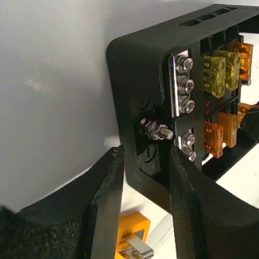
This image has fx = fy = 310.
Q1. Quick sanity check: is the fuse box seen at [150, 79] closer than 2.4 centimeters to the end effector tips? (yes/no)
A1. no

